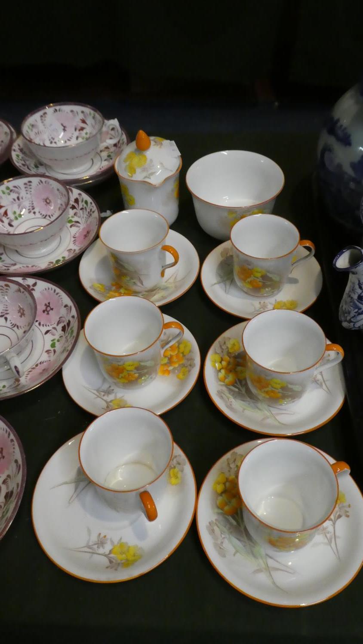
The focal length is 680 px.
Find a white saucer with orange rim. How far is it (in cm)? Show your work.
Location: (105, 527)
Edges: (32, 516), (189, 527)
Size in pixels = sqrt((189 - 32)^2 + (527 - 516)^2) = 157 px
Real size ≈ 11.0 cm
Depth = focal length * real size / size in pixels = 680 * 11.0 / 157 = 47.6 cm
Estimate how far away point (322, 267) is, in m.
0.607
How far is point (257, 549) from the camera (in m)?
0.465
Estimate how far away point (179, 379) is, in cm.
54.5
